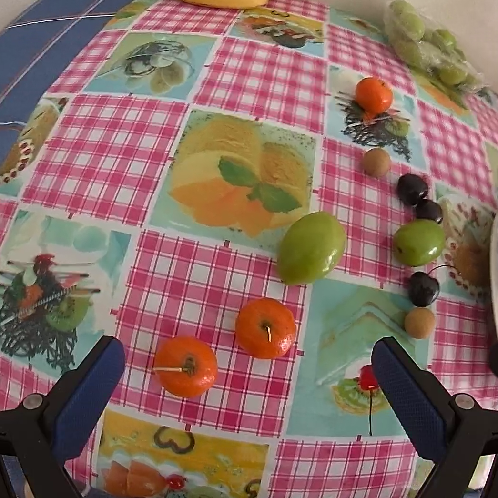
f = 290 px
In terms of real-world dimensions, which object is larger, the large green oval fruit @ x=312, y=247 or the dark cherry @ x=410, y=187? -> the large green oval fruit
How do I get the dark cherry @ x=410, y=187 to the location of the large green oval fruit @ x=312, y=247? Answer in camera directions: left/right, up/down, forward/back. Give it in mm. -> left: 102mm, down: 55mm and back: 43mm
Is the tangerine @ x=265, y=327 more than 19mm wide? Return a boolean. -> true
To be placed on the dark cherry, does the tangerine have to go down or up in the frame? -> up
Moving the tangerine horizontally to reach the dark cherry: right or left? -> right
